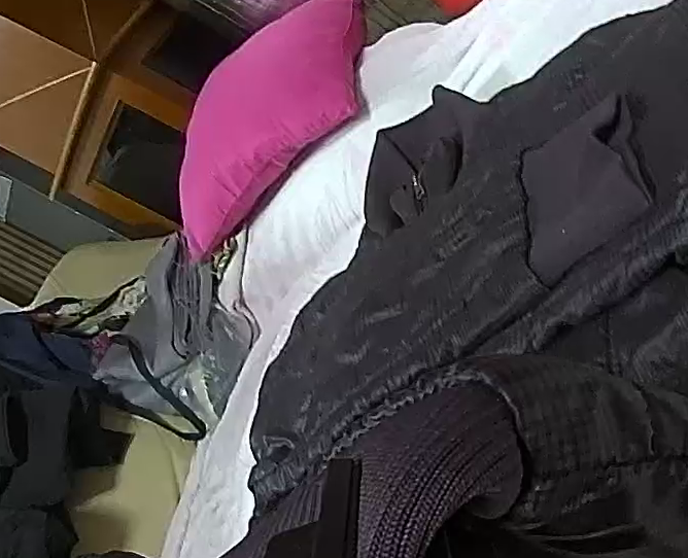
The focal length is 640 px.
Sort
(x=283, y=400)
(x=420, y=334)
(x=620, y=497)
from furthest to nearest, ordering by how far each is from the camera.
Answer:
(x=283, y=400)
(x=420, y=334)
(x=620, y=497)

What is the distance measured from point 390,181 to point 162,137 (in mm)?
726

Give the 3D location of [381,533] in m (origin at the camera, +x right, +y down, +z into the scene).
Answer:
(0.006, 0.040, 0.093)

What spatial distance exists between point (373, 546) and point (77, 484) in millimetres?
952

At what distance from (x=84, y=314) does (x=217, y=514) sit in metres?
0.589

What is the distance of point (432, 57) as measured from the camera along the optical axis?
2.433ft

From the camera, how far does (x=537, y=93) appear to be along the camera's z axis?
1.440 feet

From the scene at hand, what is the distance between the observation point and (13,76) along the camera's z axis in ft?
3.612

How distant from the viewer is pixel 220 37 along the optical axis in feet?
3.938

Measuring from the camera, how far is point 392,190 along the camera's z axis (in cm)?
61.9

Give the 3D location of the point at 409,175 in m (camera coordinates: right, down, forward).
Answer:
(0.062, -0.099, 0.599)

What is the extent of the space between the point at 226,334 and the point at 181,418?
155 mm

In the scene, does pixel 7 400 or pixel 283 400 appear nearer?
pixel 283 400

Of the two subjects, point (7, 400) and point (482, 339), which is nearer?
point (482, 339)

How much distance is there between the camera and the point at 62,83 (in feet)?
3.610

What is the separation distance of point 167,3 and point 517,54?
2.725 ft

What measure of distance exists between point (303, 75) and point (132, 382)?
1.810ft

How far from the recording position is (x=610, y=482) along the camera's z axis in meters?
0.116

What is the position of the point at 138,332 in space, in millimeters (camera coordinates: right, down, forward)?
(-350, 88, 1034)

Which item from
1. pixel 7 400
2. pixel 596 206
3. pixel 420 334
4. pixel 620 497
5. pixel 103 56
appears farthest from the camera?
pixel 103 56

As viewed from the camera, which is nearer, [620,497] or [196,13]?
[620,497]

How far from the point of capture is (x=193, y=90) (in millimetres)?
1137

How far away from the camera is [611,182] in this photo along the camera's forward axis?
29.7cm
